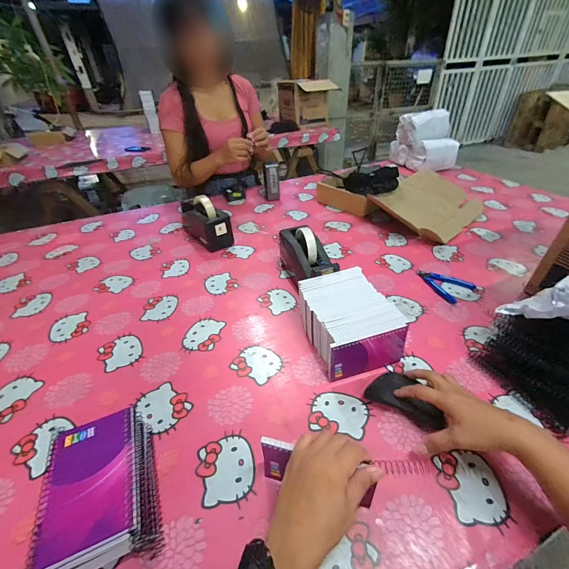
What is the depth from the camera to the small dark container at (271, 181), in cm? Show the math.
Edges: (270, 162), (272, 201)
Physical size across the line of sight ≈ 14.6 cm
Size in the image = √((272 - 270)² + (201 - 162)²) = 39 px
Focal length ≈ 290 px
Depth = focal length × physical size / size in the image = 290 × 14.6 / 39 = 108.6 cm
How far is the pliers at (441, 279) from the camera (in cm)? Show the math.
Edges: (417, 274), (477, 289)
Physical size across the line of sight ≈ 14.0 cm
Size in the image = √((477 - 417)² + (289 - 274)²) = 62 px
Depth = focal length × physical size / size in the image = 290 × 14.0 / 62 = 65.5 cm
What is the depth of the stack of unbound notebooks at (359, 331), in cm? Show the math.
Edges: (340, 270), (370, 371)
Physical size across the line of sight ≈ 19.0 cm
Size in the image = √((370 - 340)² + (371 - 270)²) = 105 px
Depth = focal length × physical size / size in the image = 290 × 19.0 / 105 = 52.5 cm
